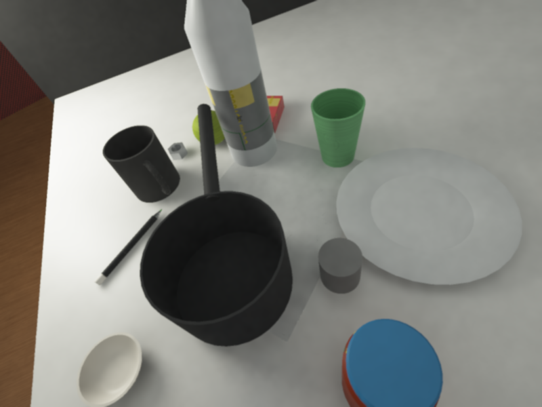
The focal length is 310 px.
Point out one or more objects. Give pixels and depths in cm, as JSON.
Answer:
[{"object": "nut", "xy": [177, 150], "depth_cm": 59.7}, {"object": "mug", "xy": [141, 163], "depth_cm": 48.0}, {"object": "plate", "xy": [429, 216], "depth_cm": 42.9}, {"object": "pot", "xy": [218, 260], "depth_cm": 44.5}]

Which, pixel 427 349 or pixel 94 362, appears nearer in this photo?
pixel 427 349

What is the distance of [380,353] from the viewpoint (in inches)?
9.81

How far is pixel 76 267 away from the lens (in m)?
0.487

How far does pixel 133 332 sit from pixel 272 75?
24.12 inches

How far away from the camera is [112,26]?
80.4 cm

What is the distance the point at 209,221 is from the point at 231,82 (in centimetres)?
19.8

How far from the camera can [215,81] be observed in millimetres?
432

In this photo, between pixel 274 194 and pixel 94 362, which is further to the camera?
pixel 274 194

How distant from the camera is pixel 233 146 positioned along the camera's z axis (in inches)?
20.87

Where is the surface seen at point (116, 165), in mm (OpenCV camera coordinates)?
(-239, -59, 475)

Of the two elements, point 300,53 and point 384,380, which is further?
point 300,53

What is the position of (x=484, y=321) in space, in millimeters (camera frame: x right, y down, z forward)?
(238, 131, 342)

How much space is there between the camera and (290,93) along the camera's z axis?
0.681 m

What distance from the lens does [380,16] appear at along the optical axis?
0.830 meters

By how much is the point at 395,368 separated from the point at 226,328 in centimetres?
16.3

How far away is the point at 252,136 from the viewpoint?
0.506 meters

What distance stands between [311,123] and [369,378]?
0.467 metres
